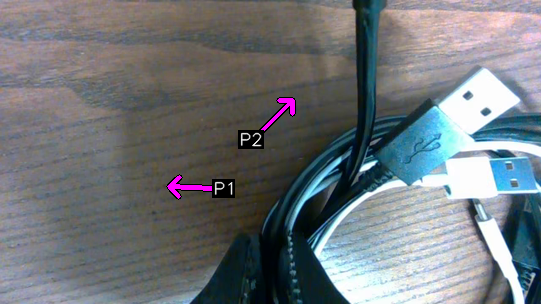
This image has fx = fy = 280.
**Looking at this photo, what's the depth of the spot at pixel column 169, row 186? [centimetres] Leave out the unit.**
9.4

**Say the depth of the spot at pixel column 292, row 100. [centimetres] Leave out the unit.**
9.8

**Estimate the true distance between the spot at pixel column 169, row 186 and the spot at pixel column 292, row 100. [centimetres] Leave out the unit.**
5.2

